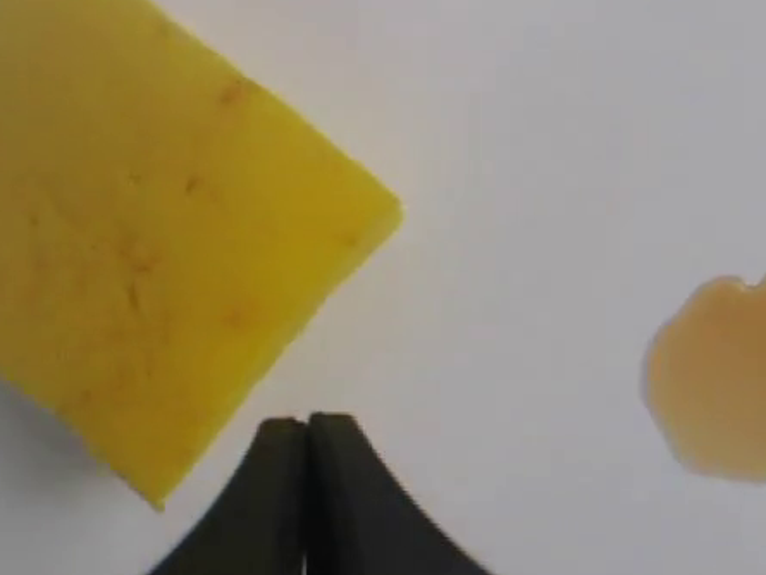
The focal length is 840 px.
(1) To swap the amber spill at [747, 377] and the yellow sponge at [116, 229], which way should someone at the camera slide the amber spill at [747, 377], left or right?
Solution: left
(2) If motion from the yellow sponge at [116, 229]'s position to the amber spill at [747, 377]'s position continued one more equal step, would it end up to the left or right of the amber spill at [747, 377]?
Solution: right
